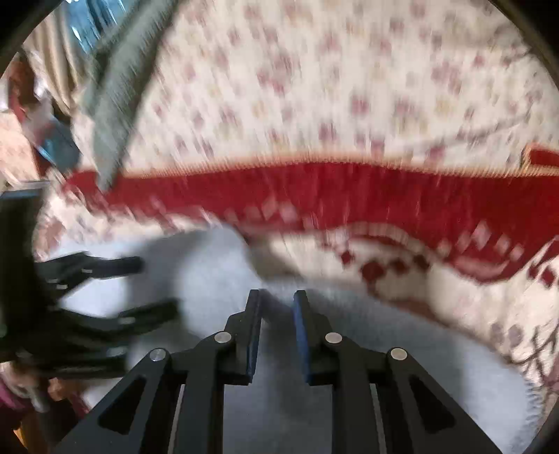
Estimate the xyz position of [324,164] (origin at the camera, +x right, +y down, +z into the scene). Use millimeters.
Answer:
(61, -98, 256)

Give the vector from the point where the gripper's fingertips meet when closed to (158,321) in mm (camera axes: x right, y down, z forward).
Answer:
(-80, 17, -9)

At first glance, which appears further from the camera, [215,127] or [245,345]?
[215,127]

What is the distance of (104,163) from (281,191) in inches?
18.56

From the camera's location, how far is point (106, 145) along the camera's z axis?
373mm

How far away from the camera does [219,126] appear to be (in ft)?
0.99

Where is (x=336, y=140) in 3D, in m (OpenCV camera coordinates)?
(0.079, -0.132, 0.253)

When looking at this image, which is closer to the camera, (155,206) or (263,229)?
(263,229)

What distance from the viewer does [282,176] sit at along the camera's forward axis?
279mm

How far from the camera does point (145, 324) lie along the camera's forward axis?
0.11 m

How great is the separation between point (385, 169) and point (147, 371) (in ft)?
0.93

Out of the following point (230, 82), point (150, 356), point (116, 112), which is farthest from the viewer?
point (116, 112)

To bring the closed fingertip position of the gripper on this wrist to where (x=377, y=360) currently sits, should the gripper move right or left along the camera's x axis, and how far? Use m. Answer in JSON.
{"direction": "right", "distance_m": 0.038}

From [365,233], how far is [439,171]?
0.14 metres

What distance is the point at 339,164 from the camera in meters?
0.25

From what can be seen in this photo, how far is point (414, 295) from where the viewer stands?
159 millimetres

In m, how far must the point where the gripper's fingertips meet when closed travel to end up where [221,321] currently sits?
0.04

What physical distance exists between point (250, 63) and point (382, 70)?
19.5 cm

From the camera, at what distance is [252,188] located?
0.30 metres

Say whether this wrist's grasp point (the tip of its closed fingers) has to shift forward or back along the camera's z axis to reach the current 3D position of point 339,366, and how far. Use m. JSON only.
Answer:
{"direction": "back", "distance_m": 0.066}

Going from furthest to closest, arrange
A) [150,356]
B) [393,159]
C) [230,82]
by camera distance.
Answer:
[230,82] → [393,159] → [150,356]

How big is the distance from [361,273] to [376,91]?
0.770 feet

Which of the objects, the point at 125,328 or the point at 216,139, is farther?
the point at 216,139

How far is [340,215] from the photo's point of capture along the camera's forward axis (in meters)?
0.24

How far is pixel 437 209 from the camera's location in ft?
0.65

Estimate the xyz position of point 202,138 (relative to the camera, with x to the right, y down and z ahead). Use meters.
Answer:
(-0.125, -0.173, 0.319)

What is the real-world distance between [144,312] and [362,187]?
25.2 centimetres
